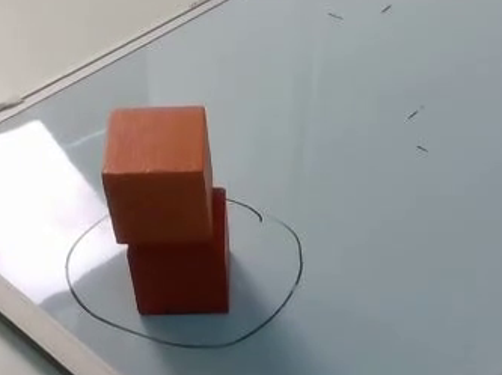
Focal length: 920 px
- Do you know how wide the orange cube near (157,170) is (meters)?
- Somewhere near 0.051 meters.
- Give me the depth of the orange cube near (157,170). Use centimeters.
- 43.0 centimeters, roughly.
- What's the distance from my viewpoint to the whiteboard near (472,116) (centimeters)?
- 61.4 centimeters from the camera.
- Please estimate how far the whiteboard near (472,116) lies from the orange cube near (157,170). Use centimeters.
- Estimated: 27.1 centimeters.
